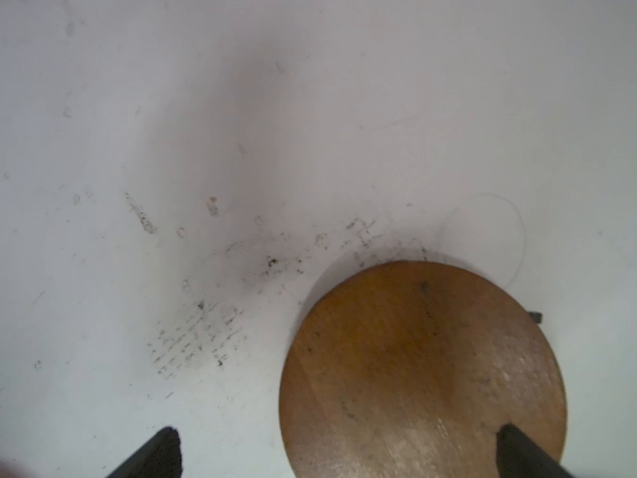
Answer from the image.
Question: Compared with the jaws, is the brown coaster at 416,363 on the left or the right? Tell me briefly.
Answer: right

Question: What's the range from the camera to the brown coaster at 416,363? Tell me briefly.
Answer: About 0.123 m from the camera.

